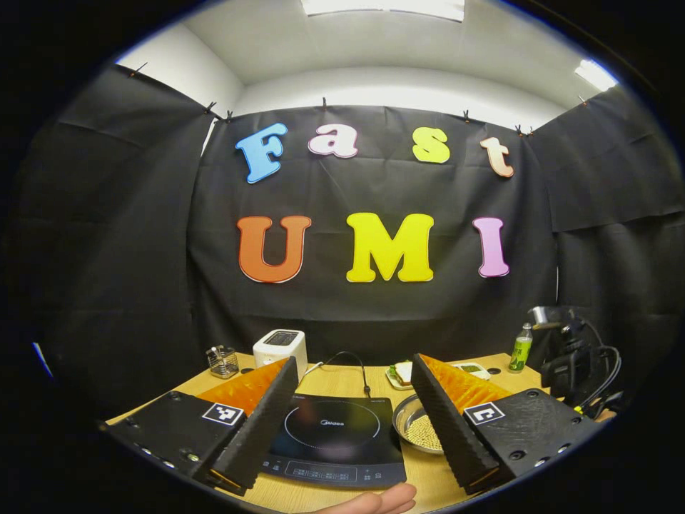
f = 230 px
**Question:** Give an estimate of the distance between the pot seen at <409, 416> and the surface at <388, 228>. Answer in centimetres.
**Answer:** Approximately 73.2 centimetres.

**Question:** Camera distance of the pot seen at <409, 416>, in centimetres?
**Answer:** Approximately 36.3 centimetres.

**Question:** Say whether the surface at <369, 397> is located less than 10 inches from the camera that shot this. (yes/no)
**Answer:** No.

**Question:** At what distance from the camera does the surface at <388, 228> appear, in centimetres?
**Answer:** Approximately 87.5 centimetres.

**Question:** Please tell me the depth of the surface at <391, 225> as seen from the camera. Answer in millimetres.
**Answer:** Approximately 875 millimetres.

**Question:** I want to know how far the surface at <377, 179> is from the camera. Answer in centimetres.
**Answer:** Approximately 89.1 centimetres.

